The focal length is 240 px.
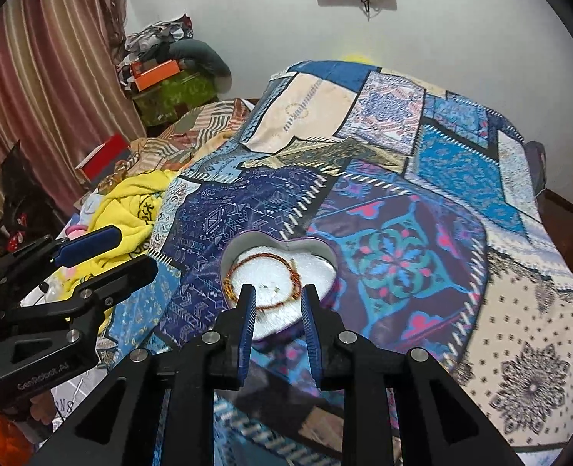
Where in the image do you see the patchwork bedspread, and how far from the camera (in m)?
(398, 257), 0.204 m

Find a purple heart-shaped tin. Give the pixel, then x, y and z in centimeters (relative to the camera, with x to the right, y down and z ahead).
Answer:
(315, 246), at (2.5, 1.1, 20.2)

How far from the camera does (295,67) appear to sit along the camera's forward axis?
21.88 inches

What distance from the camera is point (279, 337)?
16.9 centimetres

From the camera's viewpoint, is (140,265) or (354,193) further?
(354,193)

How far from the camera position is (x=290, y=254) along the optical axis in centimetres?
20.9

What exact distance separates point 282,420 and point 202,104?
173.5 centimetres

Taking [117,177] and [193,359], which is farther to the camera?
[117,177]

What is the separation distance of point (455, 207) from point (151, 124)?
1820mm

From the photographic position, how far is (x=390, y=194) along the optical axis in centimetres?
24.7

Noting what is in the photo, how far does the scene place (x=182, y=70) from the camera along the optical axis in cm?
113.7

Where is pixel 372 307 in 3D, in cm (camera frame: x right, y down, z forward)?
(7.5, 6.4, 18.9)

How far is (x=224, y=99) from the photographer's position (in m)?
1.560

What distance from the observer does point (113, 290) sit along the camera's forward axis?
9.7 centimetres

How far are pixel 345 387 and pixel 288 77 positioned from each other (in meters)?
0.655

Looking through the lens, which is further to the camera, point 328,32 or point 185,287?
point 328,32

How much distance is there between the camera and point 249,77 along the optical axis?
4.456 feet

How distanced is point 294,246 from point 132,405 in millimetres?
178

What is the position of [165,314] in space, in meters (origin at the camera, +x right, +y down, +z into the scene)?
(-0.123, 0.083, 0.210)

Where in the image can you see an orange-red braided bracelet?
[261,257]
